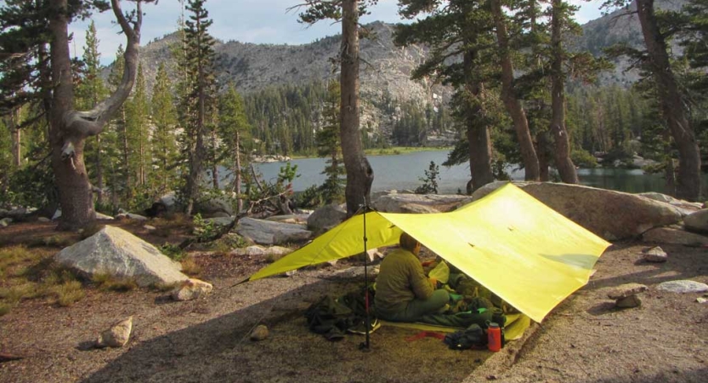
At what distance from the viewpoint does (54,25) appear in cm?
1224

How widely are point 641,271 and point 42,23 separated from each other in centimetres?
1505

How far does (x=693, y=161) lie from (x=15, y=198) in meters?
25.0

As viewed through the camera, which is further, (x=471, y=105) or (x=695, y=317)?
(x=471, y=105)

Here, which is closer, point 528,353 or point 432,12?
point 528,353

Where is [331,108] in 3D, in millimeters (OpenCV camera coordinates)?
(-1438, -5394, 31266)

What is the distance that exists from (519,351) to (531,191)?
7.17 meters

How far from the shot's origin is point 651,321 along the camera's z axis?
18.6 ft

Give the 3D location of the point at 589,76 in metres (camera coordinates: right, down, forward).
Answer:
(7.27, -3.56, 14.84)

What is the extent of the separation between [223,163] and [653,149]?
100 feet

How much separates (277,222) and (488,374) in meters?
9.43

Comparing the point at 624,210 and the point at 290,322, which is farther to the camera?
the point at 624,210

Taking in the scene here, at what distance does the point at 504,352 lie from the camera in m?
5.08

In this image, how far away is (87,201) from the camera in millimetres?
12219

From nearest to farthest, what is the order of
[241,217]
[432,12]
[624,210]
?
[624,210] → [241,217] → [432,12]

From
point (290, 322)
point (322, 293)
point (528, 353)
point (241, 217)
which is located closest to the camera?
point (528, 353)

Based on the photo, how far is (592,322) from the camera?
5.79m

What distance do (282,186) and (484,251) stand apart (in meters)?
11.3

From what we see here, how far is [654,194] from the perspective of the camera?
45.5 feet

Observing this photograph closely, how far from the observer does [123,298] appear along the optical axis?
7605mm

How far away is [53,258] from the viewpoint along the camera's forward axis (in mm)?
8797

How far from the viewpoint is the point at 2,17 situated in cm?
1262

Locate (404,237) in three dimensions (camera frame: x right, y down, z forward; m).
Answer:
(0.61, 0.56, 5.88)
